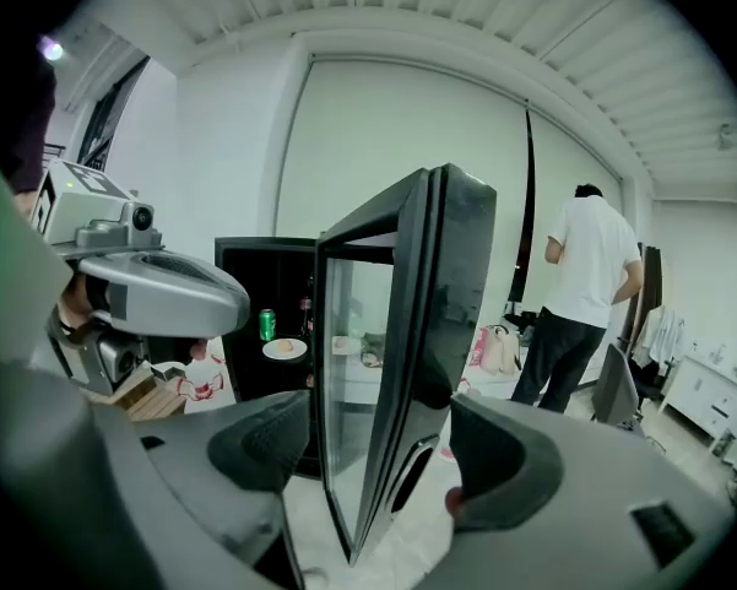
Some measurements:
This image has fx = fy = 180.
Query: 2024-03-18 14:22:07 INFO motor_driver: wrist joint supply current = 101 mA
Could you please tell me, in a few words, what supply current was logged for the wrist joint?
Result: 101 mA
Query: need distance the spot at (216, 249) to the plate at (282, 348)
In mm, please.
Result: ~398 millimeters.
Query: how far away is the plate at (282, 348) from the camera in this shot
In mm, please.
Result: ~631 millimeters.
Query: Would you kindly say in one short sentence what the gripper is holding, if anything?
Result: The gripper does not appear to be holding anything, as its jaws are open on either side of the black door.
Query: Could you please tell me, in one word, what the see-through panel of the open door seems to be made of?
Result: Glass
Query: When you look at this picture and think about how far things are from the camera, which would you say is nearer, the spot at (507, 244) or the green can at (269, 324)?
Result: The green can at (269, 324).
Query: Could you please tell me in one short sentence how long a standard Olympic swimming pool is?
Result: A standard Olympic swimming pool is 50 metres long.
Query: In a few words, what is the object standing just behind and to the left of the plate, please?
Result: A green drinks can
